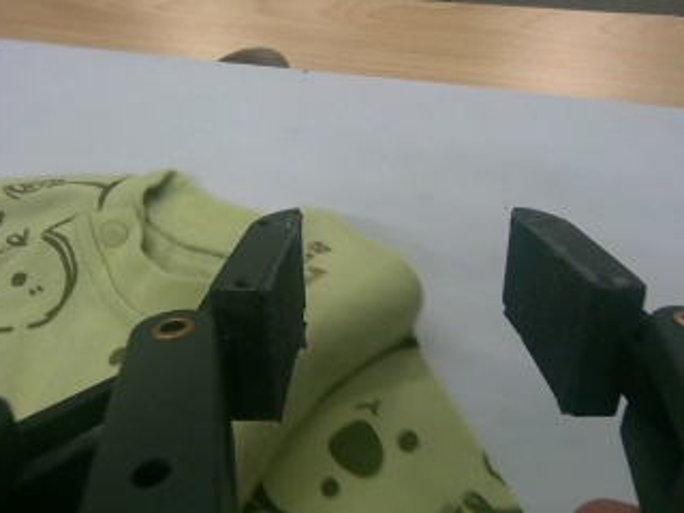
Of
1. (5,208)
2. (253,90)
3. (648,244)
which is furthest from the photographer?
(253,90)

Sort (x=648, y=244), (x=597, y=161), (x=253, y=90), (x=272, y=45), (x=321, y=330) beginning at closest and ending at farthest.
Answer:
(x=321, y=330), (x=648, y=244), (x=597, y=161), (x=253, y=90), (x=272, y=45)

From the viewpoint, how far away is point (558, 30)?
251mm

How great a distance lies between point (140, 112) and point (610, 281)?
0.229 metres

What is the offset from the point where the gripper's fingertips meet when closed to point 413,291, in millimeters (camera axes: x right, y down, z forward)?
(6, 5, 34)

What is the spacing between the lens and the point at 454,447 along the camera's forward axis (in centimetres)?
12.8

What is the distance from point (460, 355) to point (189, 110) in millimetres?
174

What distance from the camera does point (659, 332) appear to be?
6.6 centimetres

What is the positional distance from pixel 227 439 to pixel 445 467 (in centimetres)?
8.8

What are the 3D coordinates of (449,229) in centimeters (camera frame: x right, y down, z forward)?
(4.0, -1.0, 16.9)

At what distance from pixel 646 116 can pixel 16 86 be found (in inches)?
12.38

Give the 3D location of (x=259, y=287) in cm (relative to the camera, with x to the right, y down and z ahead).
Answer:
(-1.3, 0.5, 7.5)

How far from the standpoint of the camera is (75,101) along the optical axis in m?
0.248

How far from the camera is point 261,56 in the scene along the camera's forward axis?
0.277m

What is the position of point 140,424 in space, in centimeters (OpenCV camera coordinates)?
(-2.4, 2.0, 5.6)

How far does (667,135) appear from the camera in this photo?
0.581 ft

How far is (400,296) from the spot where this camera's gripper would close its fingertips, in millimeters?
32

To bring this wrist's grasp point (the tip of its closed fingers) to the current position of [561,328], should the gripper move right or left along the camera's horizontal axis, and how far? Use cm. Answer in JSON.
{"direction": "right", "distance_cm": 2.3}

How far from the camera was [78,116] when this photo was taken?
24.0cm

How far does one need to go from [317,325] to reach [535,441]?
0.227ft

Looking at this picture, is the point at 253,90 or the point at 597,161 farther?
the point at 253,90

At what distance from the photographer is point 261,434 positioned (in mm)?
109

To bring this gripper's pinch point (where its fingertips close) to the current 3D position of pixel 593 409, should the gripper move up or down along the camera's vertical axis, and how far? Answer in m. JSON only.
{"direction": "down", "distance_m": 0.020}

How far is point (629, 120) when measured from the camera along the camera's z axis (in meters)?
0.185

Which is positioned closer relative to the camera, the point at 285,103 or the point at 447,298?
the point at 447,298

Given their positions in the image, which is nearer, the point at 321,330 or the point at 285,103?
the point at 321,330

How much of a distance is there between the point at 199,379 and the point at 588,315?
0.060 meters
